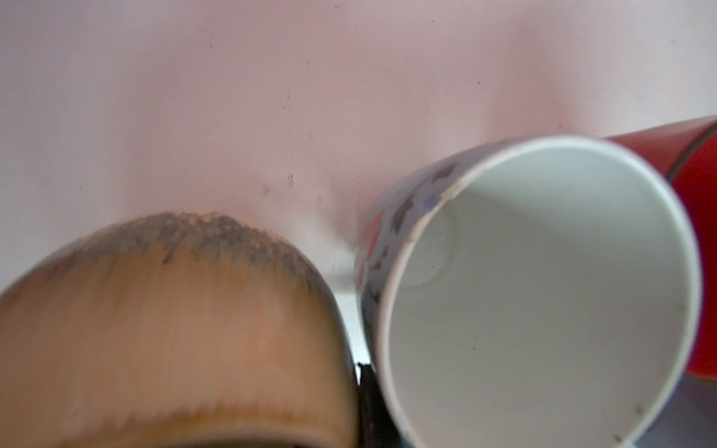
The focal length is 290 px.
What depth would a depth sensor at the camera report for the spot at pixel (555, 8)? Roughly is fine. 17 cm, roughly.
Say the depth of the spot at pixel (531, 30). Roughly is fine. That's 17 cm.
Q: distance between the spot at pixel (641, 24) and the spot at pixel (183, 134)? Roughly is fine. My estimate is 27 cm.
How far away does the spot at pixel (641, 24) sit from the point where this was shot? Roughly is fine. I'd estimate 18 cm.
Depth to the spot at pixel (58, 147), please. Roughly is fine. 13 cm.
distance camera the spot at pixel (192, 26)
Roughly is fine. The depth is 13 cm.
Say which is more distant from the camera: the spot at pixel (612, 15) or the spot at pixel (183, 134). The spot at pixel (612, 15) is the farther one.
